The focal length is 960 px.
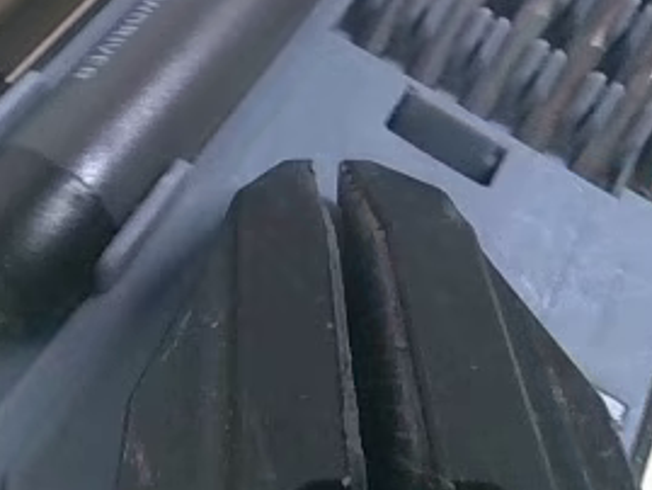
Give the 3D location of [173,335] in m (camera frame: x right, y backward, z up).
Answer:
(-0.012, -0.078, -0.007)

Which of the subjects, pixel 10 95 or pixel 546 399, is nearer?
pixel 546 399

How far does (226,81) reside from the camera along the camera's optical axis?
11.1 centimetres

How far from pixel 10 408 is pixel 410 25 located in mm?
71

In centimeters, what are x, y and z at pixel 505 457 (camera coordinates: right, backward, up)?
(1.1, -6.1, -1.3)

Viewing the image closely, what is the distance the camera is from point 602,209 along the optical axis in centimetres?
12.1

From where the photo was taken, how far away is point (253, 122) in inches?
4.49

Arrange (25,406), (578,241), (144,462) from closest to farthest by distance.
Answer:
1. (144,462)
2. (25,406)
3. (578,241)

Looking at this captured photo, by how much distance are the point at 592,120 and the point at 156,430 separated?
0.081 m

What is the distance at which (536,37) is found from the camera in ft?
0.429

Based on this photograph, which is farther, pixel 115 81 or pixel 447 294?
pixel 115 81

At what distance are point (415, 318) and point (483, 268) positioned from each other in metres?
0.011

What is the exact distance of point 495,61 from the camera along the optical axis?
0.128m

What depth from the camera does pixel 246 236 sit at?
83 millimetres

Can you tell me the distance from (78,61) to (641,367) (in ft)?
0.234

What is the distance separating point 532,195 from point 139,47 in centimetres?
5.0

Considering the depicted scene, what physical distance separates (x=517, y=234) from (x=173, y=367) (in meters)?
0.057

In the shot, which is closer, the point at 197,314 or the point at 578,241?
the point at 197,314

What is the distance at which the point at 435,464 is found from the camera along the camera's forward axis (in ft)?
0.197

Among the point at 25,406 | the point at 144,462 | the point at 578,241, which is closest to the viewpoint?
the point at 144,462

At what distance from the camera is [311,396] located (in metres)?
0.063

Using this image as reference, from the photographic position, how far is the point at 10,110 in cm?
10.3

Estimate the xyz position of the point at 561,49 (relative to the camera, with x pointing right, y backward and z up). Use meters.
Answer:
(0.032, -0.132, 0.027)
